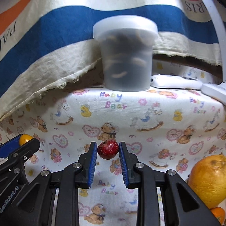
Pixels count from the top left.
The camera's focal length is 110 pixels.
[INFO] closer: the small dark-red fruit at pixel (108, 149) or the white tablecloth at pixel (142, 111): the small dark-red fruit
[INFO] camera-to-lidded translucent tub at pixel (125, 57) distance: 5.1 inches
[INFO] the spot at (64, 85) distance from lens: 5.0 inches
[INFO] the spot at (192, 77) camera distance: 8.0 inches
